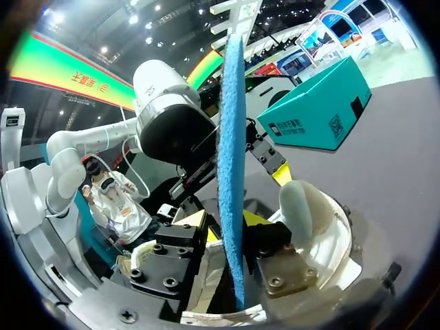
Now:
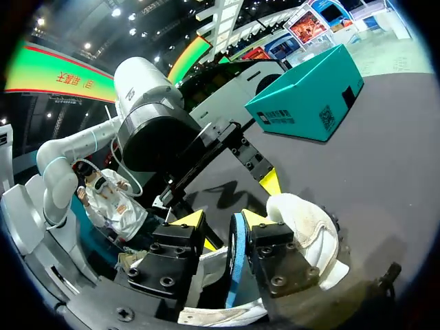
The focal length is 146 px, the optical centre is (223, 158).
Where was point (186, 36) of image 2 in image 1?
[201, 49]
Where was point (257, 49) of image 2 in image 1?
[270, 65]
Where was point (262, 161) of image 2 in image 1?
[275, 154]
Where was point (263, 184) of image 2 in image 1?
[276, 177]
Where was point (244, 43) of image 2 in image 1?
[257, 59]
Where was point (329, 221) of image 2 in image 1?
[342, 211]
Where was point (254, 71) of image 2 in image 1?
[267, 87]
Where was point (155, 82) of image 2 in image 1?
[175, 80]
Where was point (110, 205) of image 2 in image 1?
[114, 206]
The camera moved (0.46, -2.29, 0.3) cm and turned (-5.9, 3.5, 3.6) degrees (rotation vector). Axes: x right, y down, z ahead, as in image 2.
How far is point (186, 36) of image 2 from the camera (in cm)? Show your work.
In image 1: (201, 49)
Lens distortion: too large to triangulate
Estimated depth ≈ 483.8 cm
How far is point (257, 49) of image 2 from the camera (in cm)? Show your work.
In image 1: (270, 65)
Lens distortion: too large to triangulate
Estimated depth ≈ 557.7 cm
